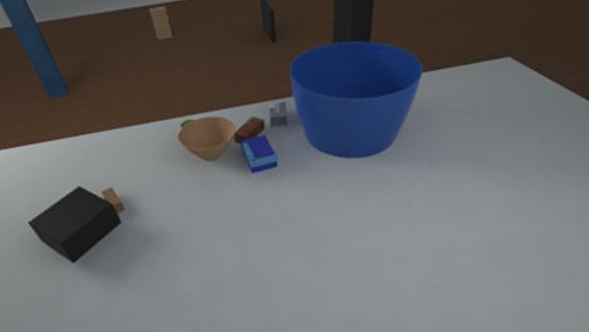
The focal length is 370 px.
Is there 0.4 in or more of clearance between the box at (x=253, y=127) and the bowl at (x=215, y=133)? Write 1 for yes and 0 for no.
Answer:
1
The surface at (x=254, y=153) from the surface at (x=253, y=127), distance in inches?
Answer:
4.1
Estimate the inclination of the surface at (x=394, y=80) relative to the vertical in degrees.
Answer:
10
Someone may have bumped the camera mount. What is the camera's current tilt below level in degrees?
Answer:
40
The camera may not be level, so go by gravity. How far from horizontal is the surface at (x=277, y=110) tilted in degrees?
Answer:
1
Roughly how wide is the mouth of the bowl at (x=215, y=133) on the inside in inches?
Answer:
4.5
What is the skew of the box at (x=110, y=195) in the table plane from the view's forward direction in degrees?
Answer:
39
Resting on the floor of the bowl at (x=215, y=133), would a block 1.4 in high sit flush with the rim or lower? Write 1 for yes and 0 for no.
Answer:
1
